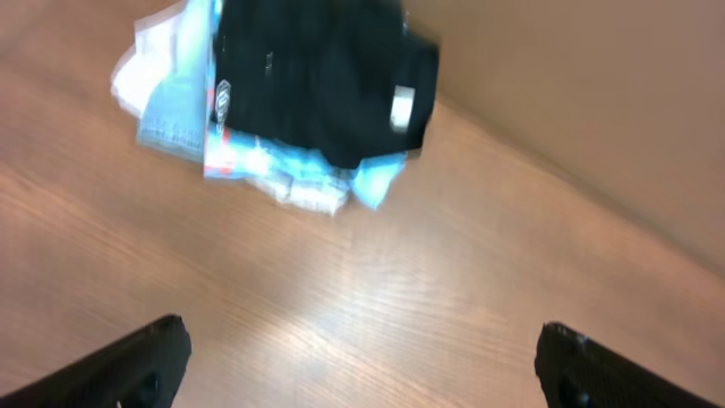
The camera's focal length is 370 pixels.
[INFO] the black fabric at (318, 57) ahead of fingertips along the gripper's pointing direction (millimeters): 326
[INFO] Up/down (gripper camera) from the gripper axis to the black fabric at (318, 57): up
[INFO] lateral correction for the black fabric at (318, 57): left
